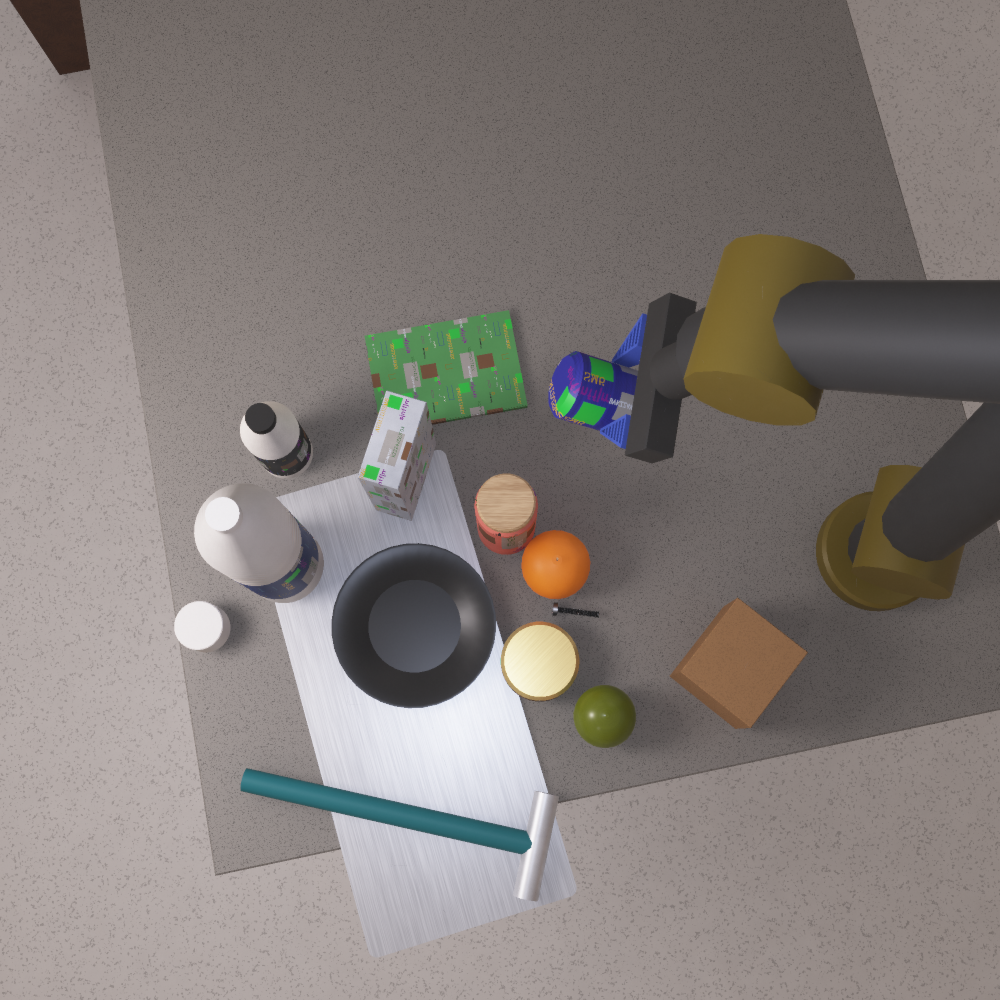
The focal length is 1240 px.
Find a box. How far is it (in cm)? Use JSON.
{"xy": [398, 455], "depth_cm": 122.5}
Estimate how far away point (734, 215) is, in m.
1.466
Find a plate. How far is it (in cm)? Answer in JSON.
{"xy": [413, 625], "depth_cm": 136.8}
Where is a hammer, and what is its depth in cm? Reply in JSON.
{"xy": [426, 821], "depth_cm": 130.7}
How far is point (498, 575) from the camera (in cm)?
138.5
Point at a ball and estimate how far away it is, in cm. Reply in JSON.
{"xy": [604, 716], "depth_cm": 128.9}
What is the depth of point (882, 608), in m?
1.345
